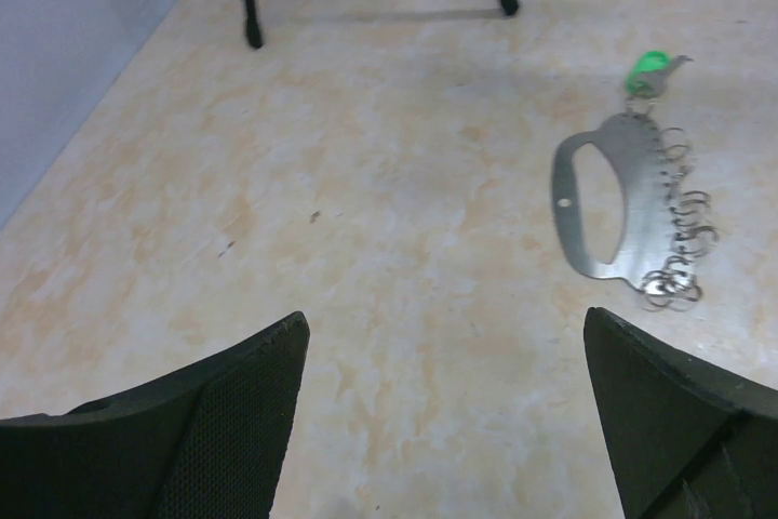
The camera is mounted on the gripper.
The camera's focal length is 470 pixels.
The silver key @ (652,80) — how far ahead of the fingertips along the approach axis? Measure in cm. 27 centimeters
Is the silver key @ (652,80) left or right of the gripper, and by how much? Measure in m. 0.16 meters to the right
